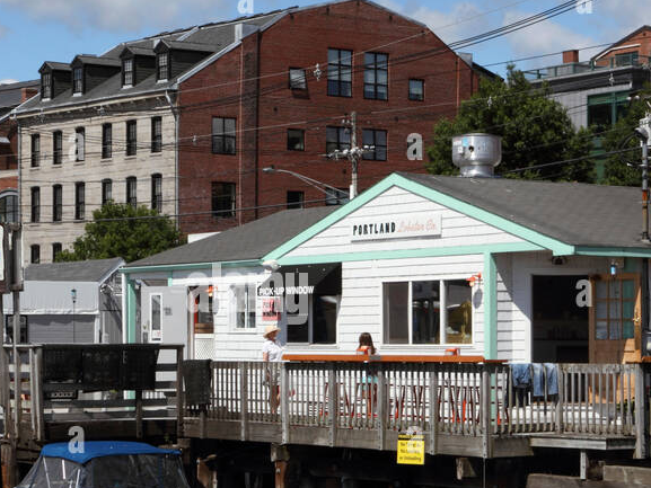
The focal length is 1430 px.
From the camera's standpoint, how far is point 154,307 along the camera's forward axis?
3486cm

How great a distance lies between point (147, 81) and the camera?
226 feet

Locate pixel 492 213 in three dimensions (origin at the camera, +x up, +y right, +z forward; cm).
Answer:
(50, 276, 2396)

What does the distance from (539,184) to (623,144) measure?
30.7m

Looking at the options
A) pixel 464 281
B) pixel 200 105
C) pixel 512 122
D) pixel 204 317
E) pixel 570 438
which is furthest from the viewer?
pixel 200 105

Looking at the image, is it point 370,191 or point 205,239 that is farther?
point 205,239

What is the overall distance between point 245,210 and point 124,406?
39901 millimetres

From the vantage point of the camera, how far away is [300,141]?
227 ft

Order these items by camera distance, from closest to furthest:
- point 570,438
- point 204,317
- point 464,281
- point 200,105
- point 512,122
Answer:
1. point 570,438
2. point 464,281
3. point 204,317
4. point 512,122
5. point 200,105

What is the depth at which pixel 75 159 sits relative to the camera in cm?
7122

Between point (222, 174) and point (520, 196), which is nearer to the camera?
point (520, 196)

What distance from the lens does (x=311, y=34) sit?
69.0 meters

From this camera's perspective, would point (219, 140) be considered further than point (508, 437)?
Yes

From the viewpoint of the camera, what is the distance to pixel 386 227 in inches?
1026

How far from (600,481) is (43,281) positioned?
999 inches

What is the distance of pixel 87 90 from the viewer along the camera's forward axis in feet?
237

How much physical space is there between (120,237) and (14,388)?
34.5 m

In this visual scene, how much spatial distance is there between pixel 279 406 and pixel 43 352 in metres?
4.58

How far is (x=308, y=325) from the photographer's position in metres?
28.0

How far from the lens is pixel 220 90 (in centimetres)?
6689

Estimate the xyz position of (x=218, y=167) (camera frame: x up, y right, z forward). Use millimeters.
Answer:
(3583, -5023, 67071)

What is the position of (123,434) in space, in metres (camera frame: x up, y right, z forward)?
(-3.56, -3.78, 26.46)

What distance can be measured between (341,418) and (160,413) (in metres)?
4.93
